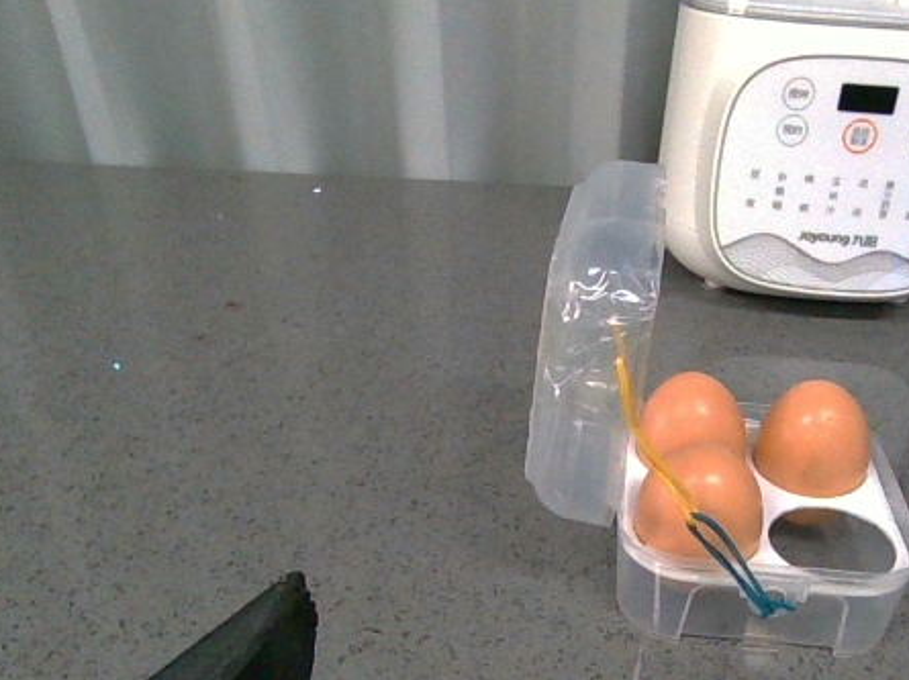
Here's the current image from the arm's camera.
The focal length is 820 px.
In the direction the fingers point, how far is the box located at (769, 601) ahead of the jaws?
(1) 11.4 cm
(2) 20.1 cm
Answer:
1
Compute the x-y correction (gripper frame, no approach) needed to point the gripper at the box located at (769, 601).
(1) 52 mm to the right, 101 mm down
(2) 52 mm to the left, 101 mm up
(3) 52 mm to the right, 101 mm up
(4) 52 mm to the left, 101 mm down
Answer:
1
